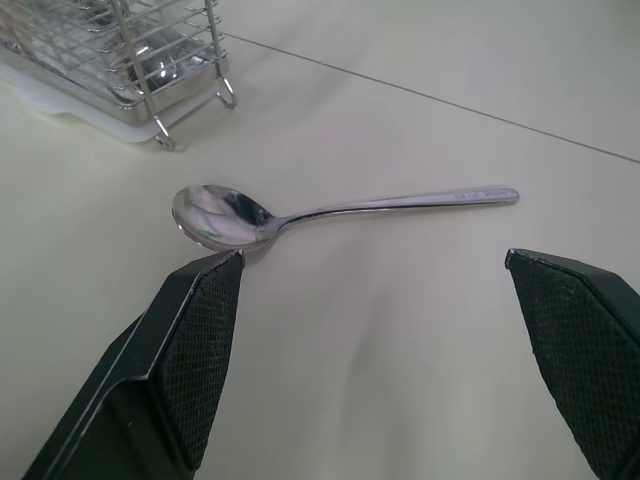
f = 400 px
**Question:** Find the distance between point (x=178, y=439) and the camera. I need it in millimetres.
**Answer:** 63

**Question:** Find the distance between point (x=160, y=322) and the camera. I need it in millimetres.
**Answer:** 65

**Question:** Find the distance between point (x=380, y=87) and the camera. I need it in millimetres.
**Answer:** 289

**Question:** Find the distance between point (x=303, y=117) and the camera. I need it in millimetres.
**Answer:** 264

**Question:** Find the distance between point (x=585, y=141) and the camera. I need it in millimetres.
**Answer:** 247

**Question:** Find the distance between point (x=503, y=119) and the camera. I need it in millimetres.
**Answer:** 263

